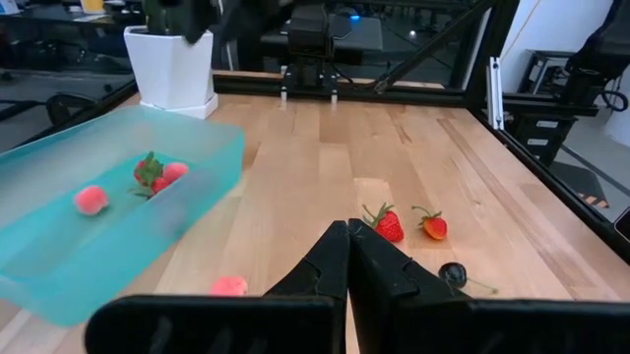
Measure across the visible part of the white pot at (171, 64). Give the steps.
Physical size ~ 12.2 cm
Edges: (134, 74), (211, 69)
Size in pixels = sqrt((211 - 134)**2 + (74 - 69)**2) = 77 px
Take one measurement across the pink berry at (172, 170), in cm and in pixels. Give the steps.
Physical size ~ 3.0 cm
Edges: (163, 177), (185, 163)
Size in pixels = sqrt((185 - 163)**2 + (177 - 163)**2) = 26 px
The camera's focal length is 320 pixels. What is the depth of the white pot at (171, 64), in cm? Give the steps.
Depth = focal length * physical size / size in pixels = 320 * 12.2 / 77 = 50.7 cm
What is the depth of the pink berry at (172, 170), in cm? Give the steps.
Depth = focal length * physical size / size in pixels = 320 * 3.0 / 26 = 36.9 cm
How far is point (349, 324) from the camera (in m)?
0.259
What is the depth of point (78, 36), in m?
3.184
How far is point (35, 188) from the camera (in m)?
0.360
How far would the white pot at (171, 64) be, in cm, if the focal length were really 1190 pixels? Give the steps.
Depth = focal length * physical size / size in pixels = 1190 * 12.2 / 77 = 188.5 cm
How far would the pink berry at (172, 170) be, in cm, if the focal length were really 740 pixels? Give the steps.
Depth = focal length * physical size / size in pixels = 740 * 3.0 / 26 = 85.4 cm
